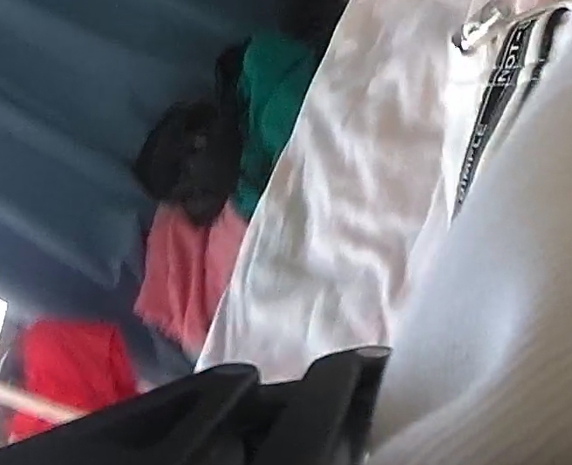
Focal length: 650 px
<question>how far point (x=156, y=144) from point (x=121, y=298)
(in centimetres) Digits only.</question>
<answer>35</answer>
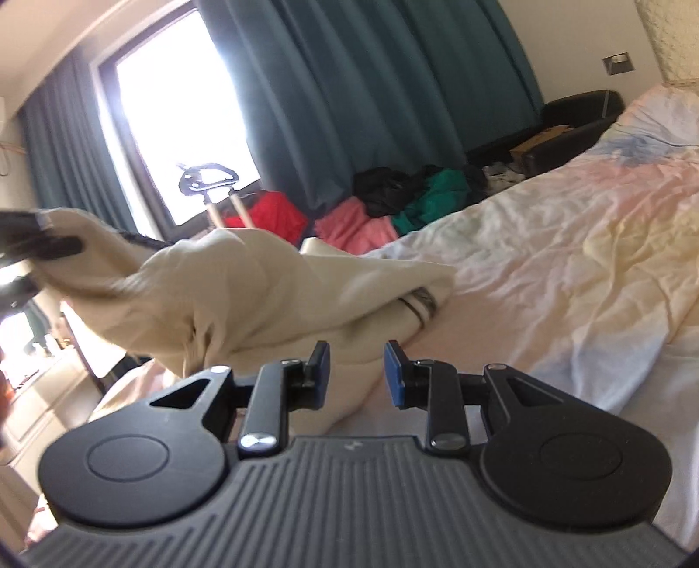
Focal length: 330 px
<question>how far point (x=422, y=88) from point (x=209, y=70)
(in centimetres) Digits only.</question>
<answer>118</answer>
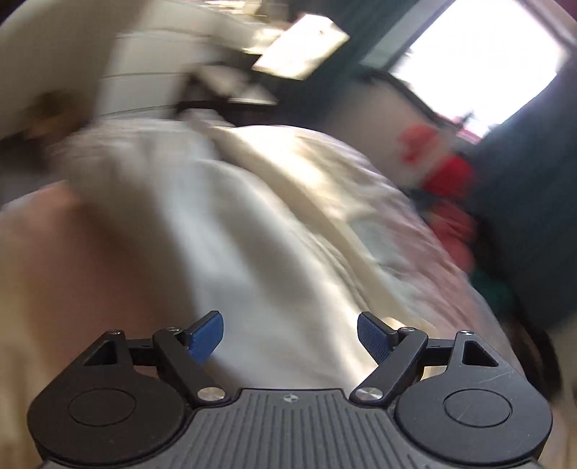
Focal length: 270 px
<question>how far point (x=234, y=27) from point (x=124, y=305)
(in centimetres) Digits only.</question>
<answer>128</answer>
